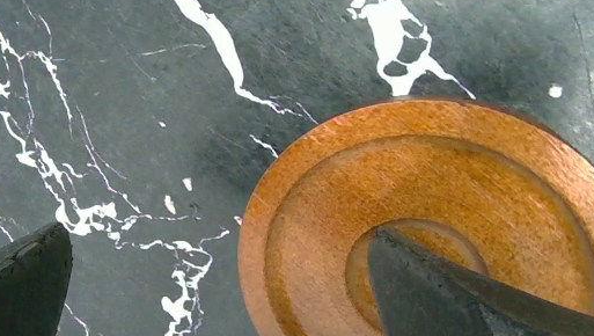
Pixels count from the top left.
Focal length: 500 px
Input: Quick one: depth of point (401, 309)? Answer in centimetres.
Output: approximately 12.8 cm
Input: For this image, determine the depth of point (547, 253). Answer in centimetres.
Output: approximately 14.1 cm
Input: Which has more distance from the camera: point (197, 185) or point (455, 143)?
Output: point (197, 185)
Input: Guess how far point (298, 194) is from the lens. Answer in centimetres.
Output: approximately 15.3 cm
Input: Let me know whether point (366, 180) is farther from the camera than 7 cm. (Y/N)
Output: Y
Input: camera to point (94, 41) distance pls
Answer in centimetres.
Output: approximately 16.7 cm
